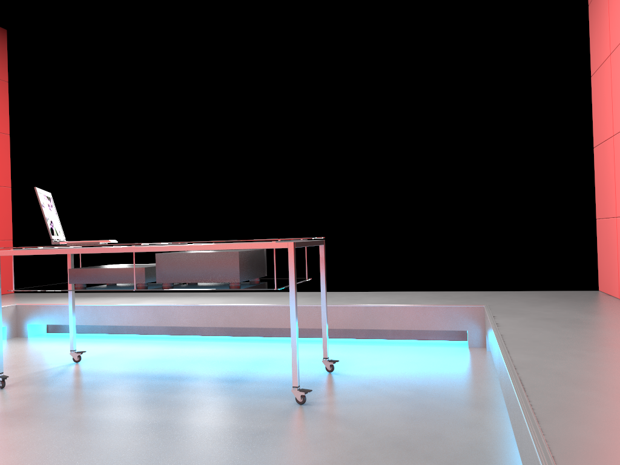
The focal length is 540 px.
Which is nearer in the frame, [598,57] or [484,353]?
[484,353]

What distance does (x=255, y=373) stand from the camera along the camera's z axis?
9.04ft

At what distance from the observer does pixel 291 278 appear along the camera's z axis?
7.31ft

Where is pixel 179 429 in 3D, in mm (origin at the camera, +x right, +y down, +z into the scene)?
(-480, 726, 1977)

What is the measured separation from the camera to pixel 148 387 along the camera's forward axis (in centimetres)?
256

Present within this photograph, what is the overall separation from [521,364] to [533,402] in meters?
0.41

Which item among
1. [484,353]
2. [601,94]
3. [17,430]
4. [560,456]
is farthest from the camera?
[601,94]

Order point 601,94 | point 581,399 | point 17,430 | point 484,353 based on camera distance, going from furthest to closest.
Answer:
point 601,94 → point 484,353 → point 17,430 → point 581,399

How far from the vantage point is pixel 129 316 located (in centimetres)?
383

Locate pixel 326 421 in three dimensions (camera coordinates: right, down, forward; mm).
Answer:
(62, 709, 2011)

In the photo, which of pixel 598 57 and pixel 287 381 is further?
pixel 598 57

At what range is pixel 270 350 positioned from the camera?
3.30 m

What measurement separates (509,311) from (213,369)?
164cm

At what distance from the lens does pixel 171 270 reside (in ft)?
8.37

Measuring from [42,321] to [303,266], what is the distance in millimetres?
2017

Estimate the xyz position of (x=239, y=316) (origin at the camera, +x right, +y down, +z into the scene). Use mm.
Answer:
(-474, 568, 3609)

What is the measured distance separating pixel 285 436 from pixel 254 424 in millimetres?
180

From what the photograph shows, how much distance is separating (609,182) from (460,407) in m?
2.09

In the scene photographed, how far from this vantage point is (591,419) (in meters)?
1.25

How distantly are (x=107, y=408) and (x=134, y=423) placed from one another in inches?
10.3

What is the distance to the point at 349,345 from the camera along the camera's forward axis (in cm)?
339

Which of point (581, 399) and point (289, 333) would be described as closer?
point (581, 399)

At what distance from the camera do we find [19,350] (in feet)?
11.7
